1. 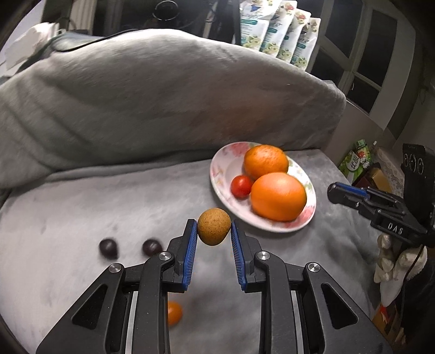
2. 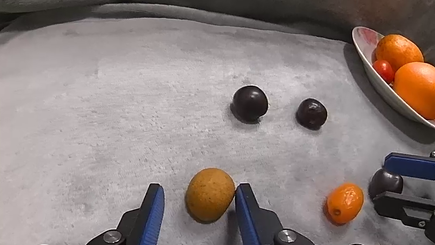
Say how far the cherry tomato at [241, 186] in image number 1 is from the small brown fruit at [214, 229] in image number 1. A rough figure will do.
~5 in
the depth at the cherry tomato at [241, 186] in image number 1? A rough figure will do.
~9 in
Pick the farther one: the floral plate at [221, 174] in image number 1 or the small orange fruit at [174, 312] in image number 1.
the floral plate
